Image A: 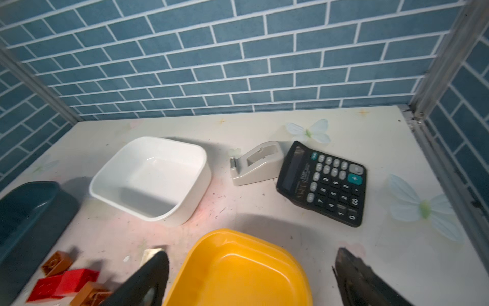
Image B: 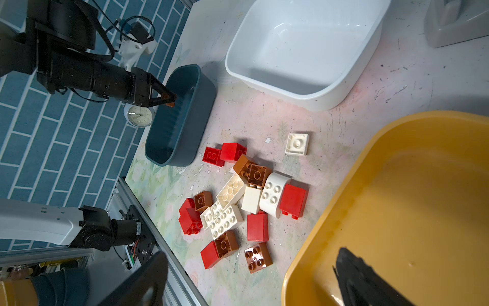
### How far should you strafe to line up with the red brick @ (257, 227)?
That's 0.7 inches to the right.

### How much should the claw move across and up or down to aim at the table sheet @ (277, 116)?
Roughly 2.3 inches to the right and 0.4 inches up.

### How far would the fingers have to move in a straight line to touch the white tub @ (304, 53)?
About 13.2 inches straight-line.

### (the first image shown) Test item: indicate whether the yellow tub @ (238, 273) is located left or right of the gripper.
I'd say left.

